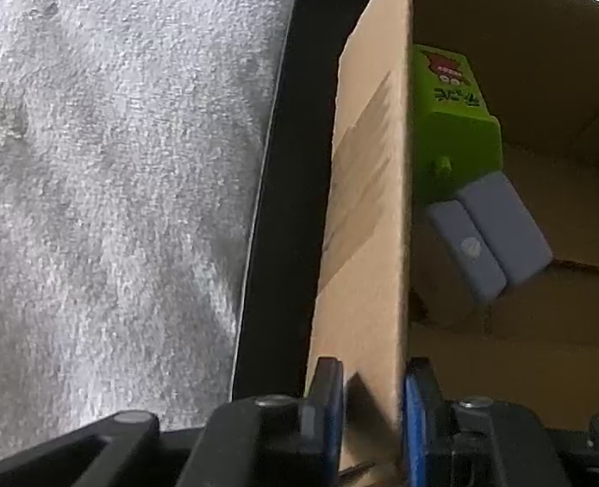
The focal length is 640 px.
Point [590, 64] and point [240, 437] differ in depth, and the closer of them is point [240, 437].
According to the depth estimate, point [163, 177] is 263 millimeters from the camera.
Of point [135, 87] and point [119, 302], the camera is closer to point [119, 302].
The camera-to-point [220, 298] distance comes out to 246 millimeters.
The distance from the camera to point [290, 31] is 309 millimeters.
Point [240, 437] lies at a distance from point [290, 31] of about 256 millimeters.
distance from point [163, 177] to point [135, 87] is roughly 51 millimeters
